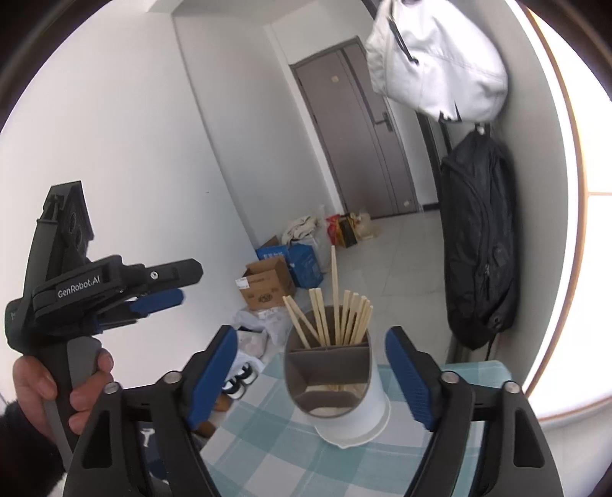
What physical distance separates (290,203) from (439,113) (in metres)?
1.658

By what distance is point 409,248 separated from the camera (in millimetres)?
1609

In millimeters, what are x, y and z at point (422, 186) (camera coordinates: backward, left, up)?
(-2076, -1083, 792)

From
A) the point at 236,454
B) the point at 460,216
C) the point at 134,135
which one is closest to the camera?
the point at 236,454

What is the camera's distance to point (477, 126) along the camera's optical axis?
1.046 ft

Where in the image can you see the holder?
[333, 386]

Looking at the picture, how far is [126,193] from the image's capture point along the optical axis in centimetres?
76.9

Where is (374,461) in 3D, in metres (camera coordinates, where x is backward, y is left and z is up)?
(-0.219, -0.079, -0.253)

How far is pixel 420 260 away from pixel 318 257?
0.680m

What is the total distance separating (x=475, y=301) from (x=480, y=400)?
408 millimetres

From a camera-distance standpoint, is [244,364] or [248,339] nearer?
[244,364]

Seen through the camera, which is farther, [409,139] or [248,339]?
[409,139]

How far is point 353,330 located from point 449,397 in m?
0.199

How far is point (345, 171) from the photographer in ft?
7.756

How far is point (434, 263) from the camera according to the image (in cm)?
131.2

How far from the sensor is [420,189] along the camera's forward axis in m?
2.099

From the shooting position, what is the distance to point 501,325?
35.0cm

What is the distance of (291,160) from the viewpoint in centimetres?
192.6
